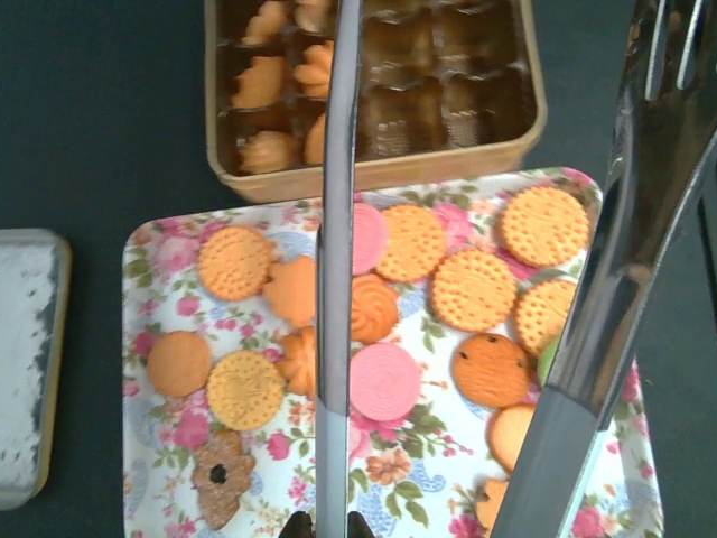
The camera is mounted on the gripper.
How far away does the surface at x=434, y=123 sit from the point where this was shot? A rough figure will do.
0.29 metres

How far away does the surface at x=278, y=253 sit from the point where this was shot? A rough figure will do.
0.31 metres

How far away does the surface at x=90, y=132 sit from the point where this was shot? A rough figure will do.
0.35 metres

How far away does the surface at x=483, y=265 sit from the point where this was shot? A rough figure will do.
0.29 metres

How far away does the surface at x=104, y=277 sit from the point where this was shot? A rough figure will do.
0.33 metres

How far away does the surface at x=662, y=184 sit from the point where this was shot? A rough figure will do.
0.08 metres

